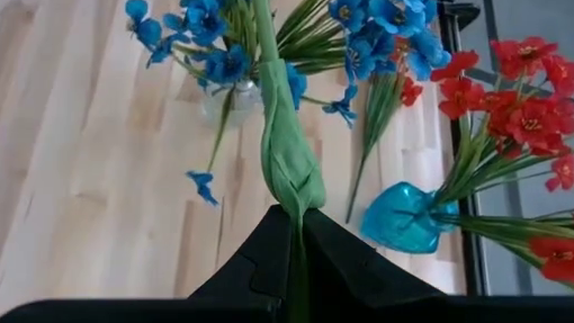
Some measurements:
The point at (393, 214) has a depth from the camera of 43.8 centimetres.
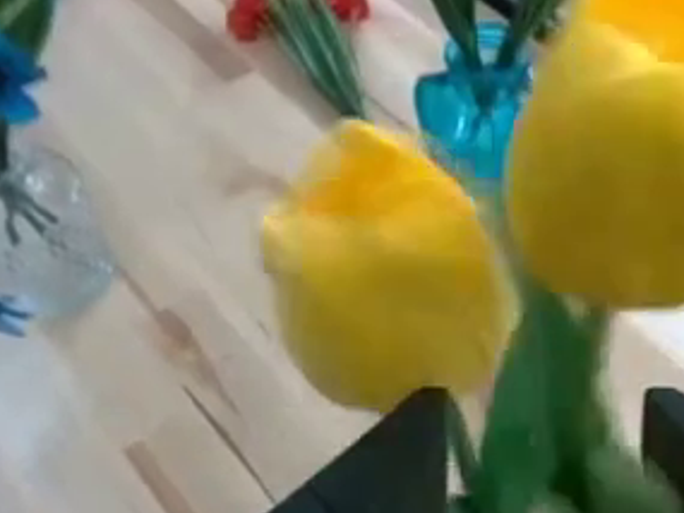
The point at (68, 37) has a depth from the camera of 66.5 centimetres.
